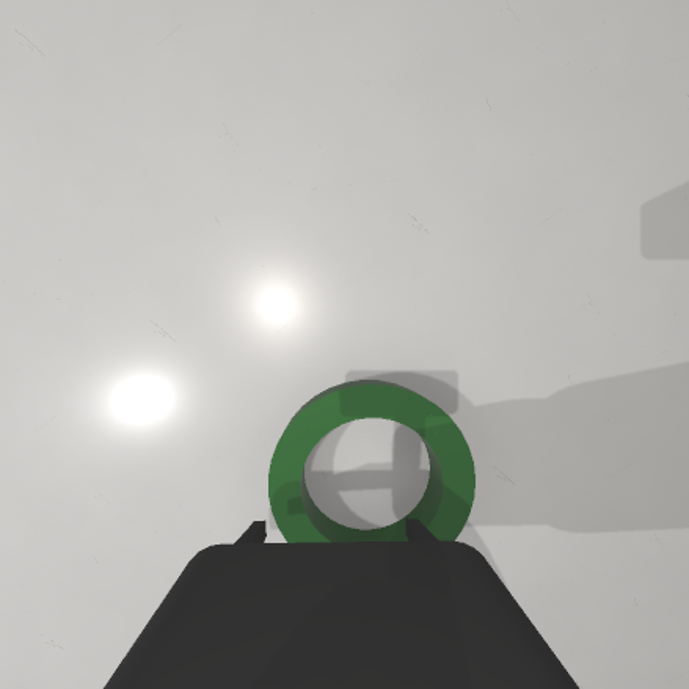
<question>If I want the jaws centered on the roll of tape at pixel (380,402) vertically in the wrist view, how far up or down do I go? Answer in centimeters. A rough figure will do.</question>
<answer>6 up</answer>
<question>What's the distance from the claw tips to point (261,25)? Answer in centimeters. A rough figure will do. Just the number.</question>
<answer>25</answer>
<question>what in-plane offset gets the end effector aligned with point (270,7) in the wrist cam view
Answer in centimeters. A rough figure will do.</question>
<answer>3 to the left / 25 up</answer>
<question>After going 3 centimetres forward, am I still short of the roll of tape? Write 1 for yes and 0 for no.</question>
<answer>0</answer>
<question>Give the along-axis distance from the fingertip plane to point (598,66). Answer in centimeters. A rough figure will do. Just the number.</question>
<answer>4</answer>
<question>How far forward until the jaws are level with point (270,7)? Answer in centimeters. A rough figure will do. Just the number.</question>
<answer>4</answer>
<question>left or right of the jaws: the roll of tape</question>
<answer>right</answer>
